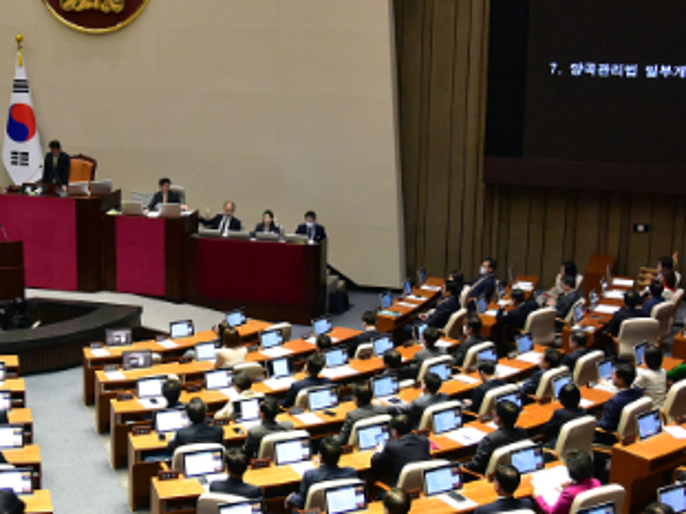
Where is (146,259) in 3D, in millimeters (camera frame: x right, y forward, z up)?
(-2647, 15456, -28)

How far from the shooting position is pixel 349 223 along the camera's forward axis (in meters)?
17.3

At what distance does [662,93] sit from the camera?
16144mm

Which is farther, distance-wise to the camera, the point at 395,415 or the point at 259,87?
the point at 259,87

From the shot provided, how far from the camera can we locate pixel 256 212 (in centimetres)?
1754

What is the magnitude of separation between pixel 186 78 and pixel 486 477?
407 inches

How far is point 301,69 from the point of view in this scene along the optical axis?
1684 centimetres

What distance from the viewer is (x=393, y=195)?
16990mm

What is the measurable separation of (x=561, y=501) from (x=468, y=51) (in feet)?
34.6

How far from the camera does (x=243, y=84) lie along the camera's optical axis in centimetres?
1714

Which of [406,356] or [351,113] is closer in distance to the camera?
[406,356]

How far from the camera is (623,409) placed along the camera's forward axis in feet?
32.0

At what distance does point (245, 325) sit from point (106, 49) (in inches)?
240

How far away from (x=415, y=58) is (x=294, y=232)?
3.17 metres

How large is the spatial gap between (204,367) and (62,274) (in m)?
4.64

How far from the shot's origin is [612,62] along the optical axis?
16.2 m

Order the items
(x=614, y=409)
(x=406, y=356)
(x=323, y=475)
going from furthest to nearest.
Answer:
(x=406, y=356), (x=614, y=409), (x=323, y=475)

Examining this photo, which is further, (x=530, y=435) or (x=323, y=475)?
(x=530, y=435)

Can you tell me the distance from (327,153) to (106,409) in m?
7.04

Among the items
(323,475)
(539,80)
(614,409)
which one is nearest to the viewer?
(323,475)

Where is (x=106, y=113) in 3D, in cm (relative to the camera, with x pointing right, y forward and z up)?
(-364, 1770, 221)

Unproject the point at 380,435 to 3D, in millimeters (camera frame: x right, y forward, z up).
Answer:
(293, 9236, -1423)

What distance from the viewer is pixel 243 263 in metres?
15.3
